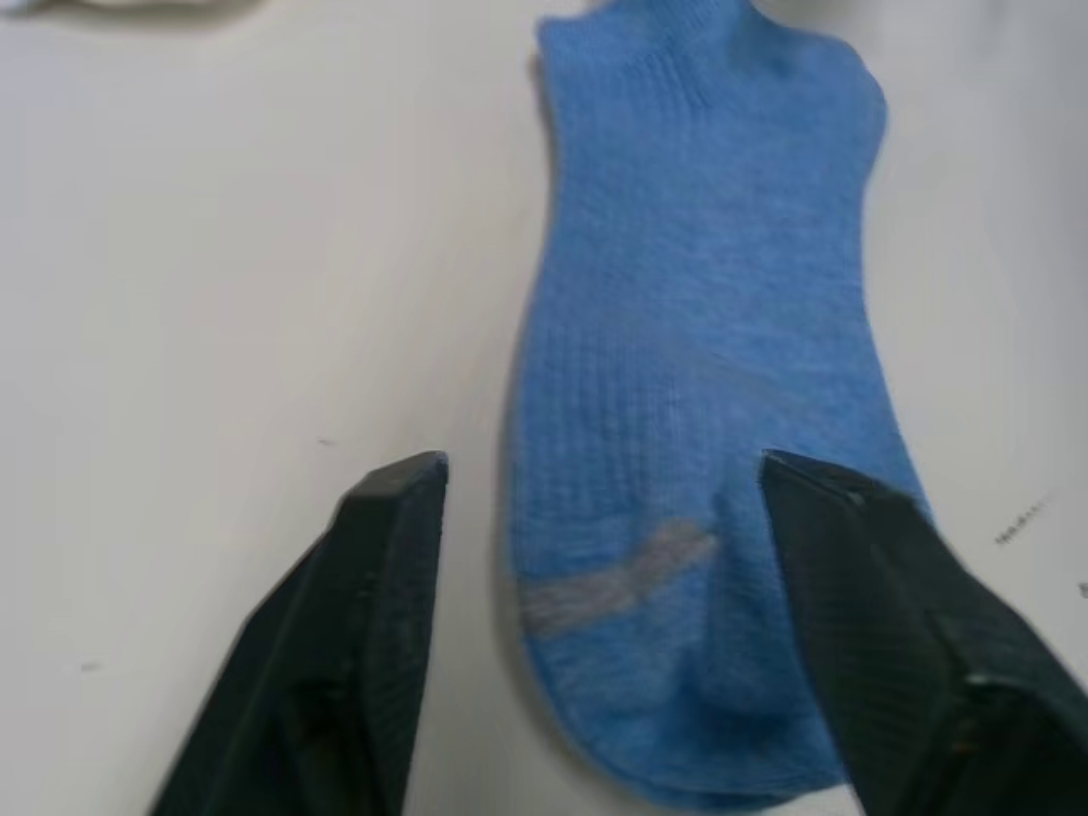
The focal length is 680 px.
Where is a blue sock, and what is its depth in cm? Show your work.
Location: (697, 335)
Edge pixels: (514, 404), (889, 404)
Apparent span = 889 - 514 = 375 px
Physical span ≈ 7.7 cm
Depth = focal length * physical span / apparent span = 680 * 7.7 / 375 = 14.0 cm
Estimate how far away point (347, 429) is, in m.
0.134
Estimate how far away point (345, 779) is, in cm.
6.1
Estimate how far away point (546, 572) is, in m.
0.109
